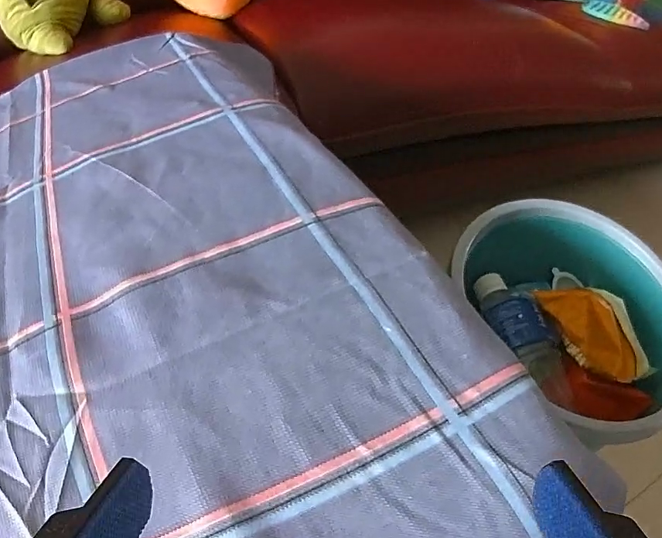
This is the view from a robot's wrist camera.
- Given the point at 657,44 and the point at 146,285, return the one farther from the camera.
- The point at 657,44.
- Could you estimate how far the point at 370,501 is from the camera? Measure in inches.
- Approx. 7.3 inches.
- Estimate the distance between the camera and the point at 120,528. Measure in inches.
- Approx. 3.3 inches.
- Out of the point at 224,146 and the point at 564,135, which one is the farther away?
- The point at 564,135.
